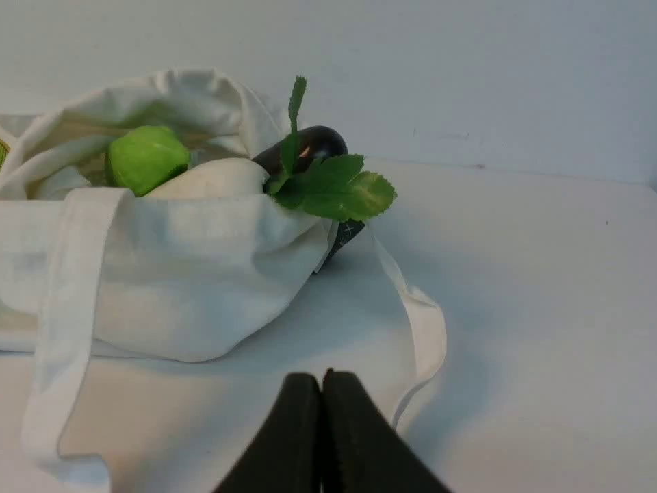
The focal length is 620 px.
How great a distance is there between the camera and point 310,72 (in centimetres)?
55.0

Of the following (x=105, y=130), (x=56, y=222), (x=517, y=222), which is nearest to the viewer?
(x=56, y=222)

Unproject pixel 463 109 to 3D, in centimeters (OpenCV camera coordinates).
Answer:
(12.2, -12.5, 57.6)

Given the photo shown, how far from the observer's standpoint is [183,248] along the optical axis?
307 millimetres

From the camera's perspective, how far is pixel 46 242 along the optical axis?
0.28 metres

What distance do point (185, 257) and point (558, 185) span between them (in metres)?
0.39

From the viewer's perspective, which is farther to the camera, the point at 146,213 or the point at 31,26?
the point at 31,26

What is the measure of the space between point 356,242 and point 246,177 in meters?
0.14

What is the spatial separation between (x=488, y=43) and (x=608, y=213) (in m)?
0.18

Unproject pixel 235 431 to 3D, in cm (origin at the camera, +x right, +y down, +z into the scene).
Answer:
(-4.6, 9.0, 30.0)

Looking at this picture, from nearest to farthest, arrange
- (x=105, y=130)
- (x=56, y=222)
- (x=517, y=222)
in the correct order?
(x=56, y=222)
(x=105, y=130)
(x=517, y=222)

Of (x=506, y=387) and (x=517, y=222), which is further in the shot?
(x=517, y=222)

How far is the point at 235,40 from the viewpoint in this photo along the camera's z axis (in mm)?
528

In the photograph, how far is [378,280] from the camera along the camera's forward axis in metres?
0.42

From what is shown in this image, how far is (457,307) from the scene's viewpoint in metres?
0.40

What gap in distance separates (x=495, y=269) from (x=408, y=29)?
221mm

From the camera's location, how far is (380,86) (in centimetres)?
56.0

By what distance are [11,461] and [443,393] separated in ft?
0.70

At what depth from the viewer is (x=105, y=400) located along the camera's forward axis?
30.6 cm

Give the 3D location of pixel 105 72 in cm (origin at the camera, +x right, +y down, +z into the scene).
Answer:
(-19.7, -15.4, 54.1)

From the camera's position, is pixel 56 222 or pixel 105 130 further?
pixel 105 130

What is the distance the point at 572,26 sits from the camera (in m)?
0.53

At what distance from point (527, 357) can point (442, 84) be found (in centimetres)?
28.2
